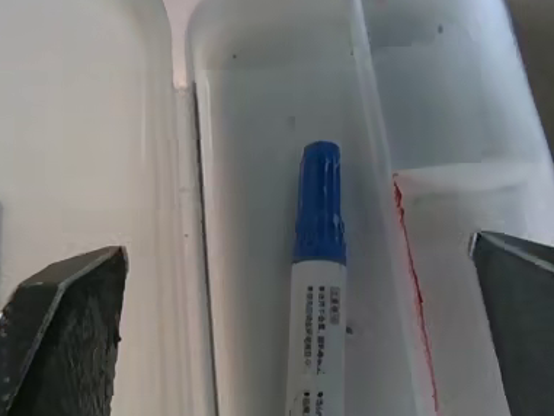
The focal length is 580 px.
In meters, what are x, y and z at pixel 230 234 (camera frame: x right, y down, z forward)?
(-0.012, 0.007, 0.144)

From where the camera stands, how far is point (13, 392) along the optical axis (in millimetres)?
58

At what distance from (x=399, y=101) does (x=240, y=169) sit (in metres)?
0.04

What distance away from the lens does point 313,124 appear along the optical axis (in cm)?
15.4

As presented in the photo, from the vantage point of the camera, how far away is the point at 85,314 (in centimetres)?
7.9

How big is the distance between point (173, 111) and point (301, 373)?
7.6cm

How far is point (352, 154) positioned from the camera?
0.15m

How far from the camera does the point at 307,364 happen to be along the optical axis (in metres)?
0.12

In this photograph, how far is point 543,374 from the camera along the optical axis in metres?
0.08

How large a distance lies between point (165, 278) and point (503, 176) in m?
0.09

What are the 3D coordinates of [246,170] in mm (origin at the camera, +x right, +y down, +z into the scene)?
(-8, -10, 150)

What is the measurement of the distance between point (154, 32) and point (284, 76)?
0.04 meters

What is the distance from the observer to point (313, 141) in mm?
152

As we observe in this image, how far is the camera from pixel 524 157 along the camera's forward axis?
0.14m

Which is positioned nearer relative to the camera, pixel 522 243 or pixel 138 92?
pixel 522 243

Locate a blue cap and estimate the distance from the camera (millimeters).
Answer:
(320,207), 138 millimeters

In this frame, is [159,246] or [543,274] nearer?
[543,274]

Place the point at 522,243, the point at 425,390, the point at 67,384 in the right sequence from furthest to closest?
the point at 425,390, the point at 522,243, the point at 67,384
